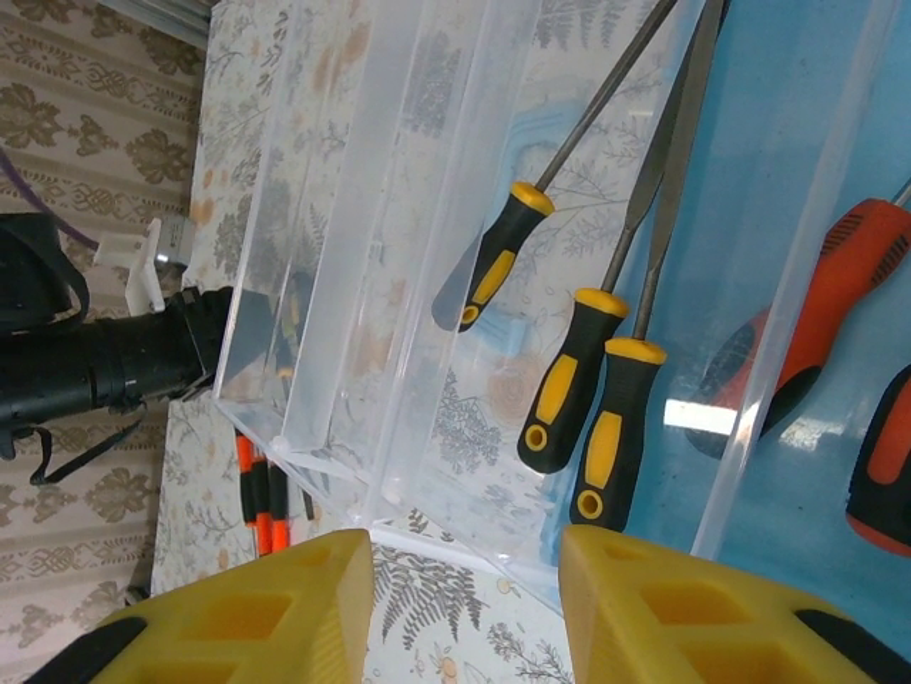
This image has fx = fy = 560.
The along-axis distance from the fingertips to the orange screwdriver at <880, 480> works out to 6.0 cm.
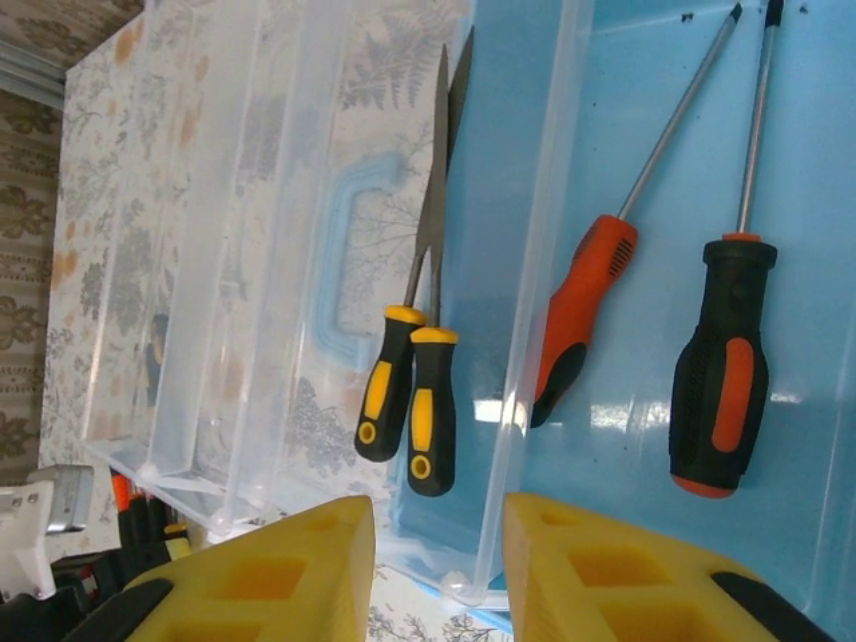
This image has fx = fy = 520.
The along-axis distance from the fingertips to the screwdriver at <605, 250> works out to 14.6 cm.
